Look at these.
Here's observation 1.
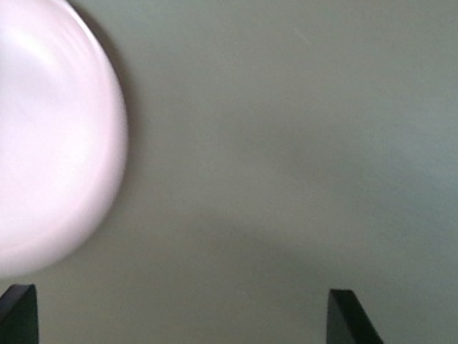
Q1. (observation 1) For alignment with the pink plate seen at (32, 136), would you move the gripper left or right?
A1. The pink plate seen at (32, 136) is positioned to the gripper's left.

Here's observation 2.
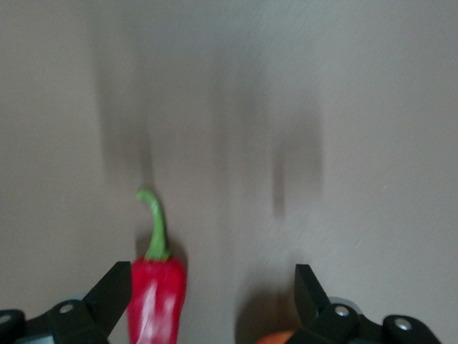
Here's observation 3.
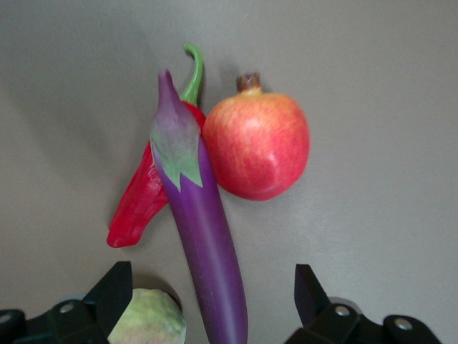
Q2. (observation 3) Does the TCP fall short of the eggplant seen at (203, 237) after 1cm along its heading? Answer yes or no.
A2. Yes.

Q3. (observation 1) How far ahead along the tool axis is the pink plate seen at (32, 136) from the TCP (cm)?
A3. For the fingertips to be even with the pink plate seen at (32, 136), the arm must advance 16.6cm.

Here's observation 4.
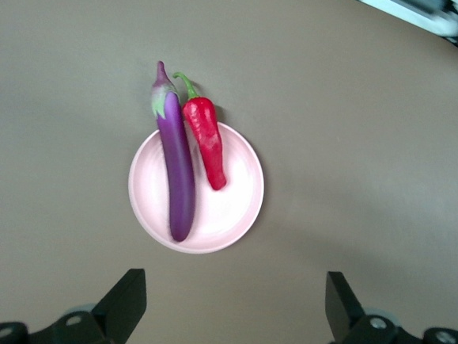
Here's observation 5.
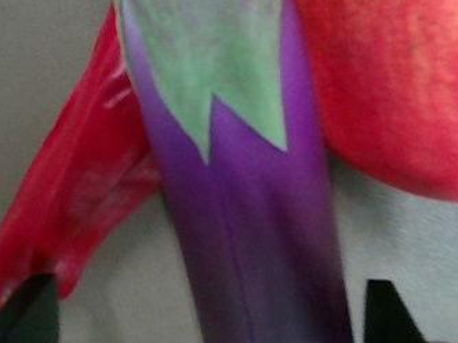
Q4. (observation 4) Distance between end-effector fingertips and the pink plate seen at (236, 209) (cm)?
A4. Straight-line range from the fingertips to the pink plate seen at (236, 209): 30.0cm.

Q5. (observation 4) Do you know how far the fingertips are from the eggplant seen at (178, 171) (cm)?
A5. The Euclidean distance from the gripper fingertips to the eggplant seen at (178, 171) is 28.0cm.

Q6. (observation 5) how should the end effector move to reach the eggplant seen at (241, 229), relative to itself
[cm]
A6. Relative to the gripper's fingertips, the eggplant seen at (241, 229) is positioned 1.0cm right, 4.5cm up and 6.1cm back.

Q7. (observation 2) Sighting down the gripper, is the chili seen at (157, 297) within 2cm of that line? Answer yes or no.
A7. No.

